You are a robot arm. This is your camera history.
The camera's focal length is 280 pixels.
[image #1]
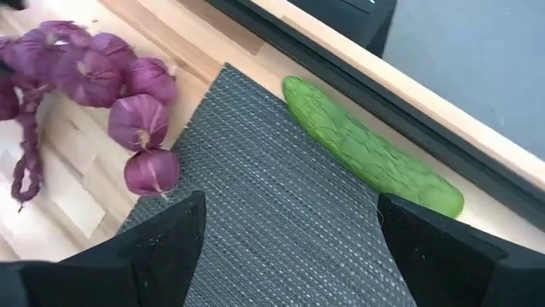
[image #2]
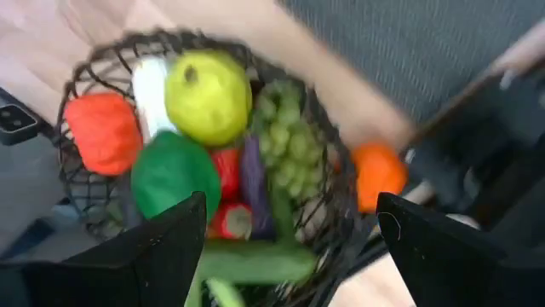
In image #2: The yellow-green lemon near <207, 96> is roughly 6.7 centimetres across.
